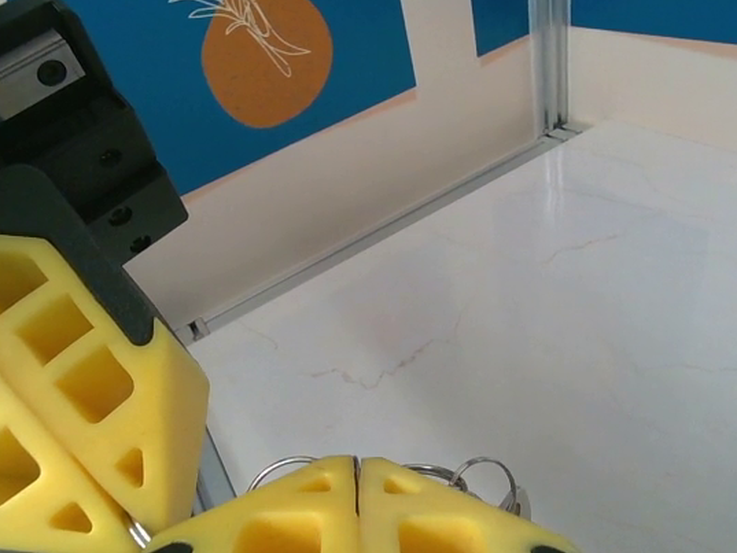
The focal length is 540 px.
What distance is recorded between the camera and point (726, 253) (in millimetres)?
548

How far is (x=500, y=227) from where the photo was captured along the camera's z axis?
672 millimetres

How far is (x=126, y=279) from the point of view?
0.099m

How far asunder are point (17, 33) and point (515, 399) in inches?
17.38

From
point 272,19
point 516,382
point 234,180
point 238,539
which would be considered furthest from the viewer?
point 234,180

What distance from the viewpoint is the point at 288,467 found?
46.5cm

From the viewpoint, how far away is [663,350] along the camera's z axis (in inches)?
18.70

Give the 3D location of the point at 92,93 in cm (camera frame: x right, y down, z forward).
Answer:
(-6.6, -4.4, 12.7)

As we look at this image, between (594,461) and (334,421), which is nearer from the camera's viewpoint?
(594,461)

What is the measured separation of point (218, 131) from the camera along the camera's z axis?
0.640m

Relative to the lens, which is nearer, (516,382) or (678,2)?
(516,382)

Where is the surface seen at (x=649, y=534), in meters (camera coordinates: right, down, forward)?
(0.189, 0.174, 0.361)

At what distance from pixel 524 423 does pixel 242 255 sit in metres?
0.443

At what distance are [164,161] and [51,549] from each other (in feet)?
1.961

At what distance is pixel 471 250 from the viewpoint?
0.650 m

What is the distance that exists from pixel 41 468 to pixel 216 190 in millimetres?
617

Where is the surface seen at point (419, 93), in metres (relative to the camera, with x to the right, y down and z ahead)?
(0.071, -0.255, 0.765)

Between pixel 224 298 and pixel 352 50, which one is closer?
pixel 352 50

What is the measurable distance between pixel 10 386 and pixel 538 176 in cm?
73.5

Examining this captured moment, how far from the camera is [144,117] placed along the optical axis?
1.942 feet

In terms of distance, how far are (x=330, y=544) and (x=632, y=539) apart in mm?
376

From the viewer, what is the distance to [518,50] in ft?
2.685

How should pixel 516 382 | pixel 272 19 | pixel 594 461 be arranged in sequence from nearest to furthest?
pixel 594 461, pixel 516 382, pixel 272 19
